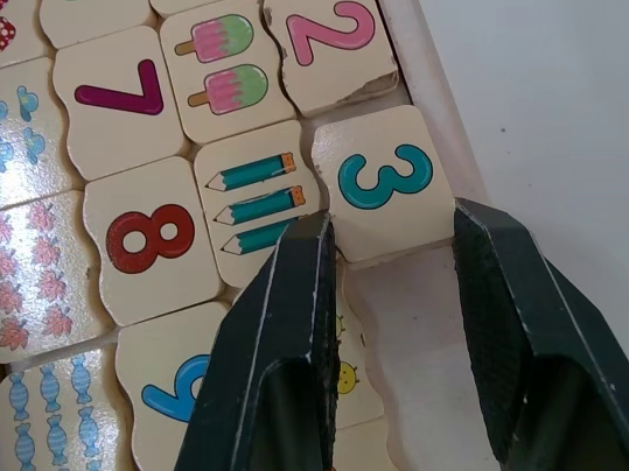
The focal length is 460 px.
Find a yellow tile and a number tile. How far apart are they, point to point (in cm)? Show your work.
Yellow tile: at (111, 82), depth ~ 11.2 cm
Number tile: at (145, 225), depth ~ 10.7 cm
Difference in the image plane ~ 3.7 cm
Depth difference = 11.2 - 10.7 = 0.5 cm
Distance = sqrt(difference in the image plane**2 + depth difference**2) = sqrt(3.7**2 + 0.5**2) = 3.7 cm
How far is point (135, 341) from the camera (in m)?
0.104
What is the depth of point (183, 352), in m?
0.103
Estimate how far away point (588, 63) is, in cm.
11.2
